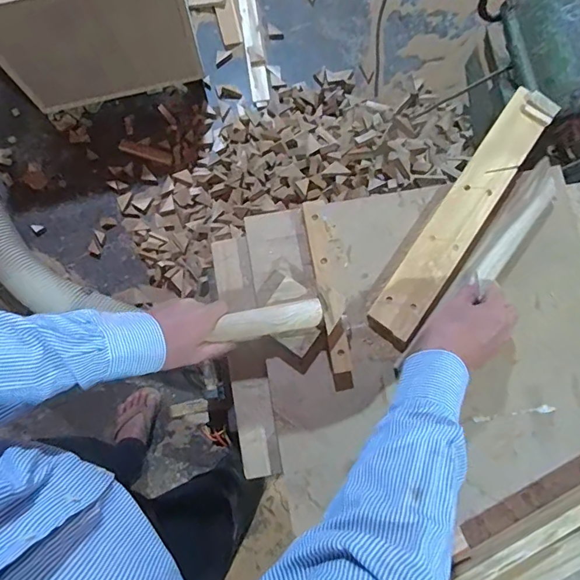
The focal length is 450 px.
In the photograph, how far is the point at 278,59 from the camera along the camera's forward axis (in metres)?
1.669

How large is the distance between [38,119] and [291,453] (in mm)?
1572

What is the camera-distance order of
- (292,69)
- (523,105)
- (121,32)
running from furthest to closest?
(292,69) > (121,32) > (523,105)

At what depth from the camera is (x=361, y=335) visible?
24.76 inches

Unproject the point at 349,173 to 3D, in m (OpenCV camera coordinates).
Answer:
(0.161, -0.317, 1.230)

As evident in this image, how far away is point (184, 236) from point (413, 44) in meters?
1.144

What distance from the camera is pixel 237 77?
1642 millimetres

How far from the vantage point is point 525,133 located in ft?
2.215

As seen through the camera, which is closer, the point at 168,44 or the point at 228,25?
the point at 168,44

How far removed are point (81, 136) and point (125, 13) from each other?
50.4 cm

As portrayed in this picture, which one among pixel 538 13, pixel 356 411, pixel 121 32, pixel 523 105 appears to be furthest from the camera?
pixel 121 32

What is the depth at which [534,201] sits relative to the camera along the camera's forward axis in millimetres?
646

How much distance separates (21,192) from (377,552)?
65.68 inches

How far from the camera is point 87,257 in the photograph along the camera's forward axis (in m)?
1.518

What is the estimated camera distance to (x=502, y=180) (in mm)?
663

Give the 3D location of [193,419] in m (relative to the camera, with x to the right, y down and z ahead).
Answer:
(-0.306, 0.411, 1.430)

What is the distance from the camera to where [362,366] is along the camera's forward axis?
0.623 metres

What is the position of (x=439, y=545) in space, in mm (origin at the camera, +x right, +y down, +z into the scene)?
(123, 211, 374)

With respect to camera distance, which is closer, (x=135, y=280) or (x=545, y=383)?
(x=545, y=383)

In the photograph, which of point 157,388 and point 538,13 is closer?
point 538,13

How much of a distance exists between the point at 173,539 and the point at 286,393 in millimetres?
281

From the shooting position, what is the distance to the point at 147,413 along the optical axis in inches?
55.76

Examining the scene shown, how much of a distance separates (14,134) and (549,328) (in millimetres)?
1753
